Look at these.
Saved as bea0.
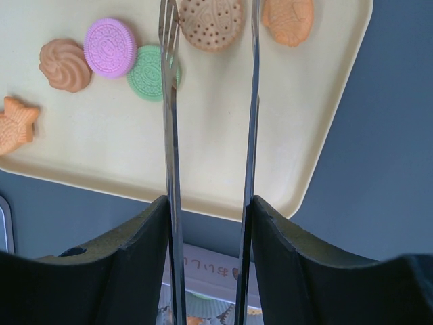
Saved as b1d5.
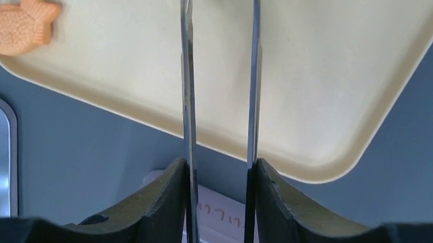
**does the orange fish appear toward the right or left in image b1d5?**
Left

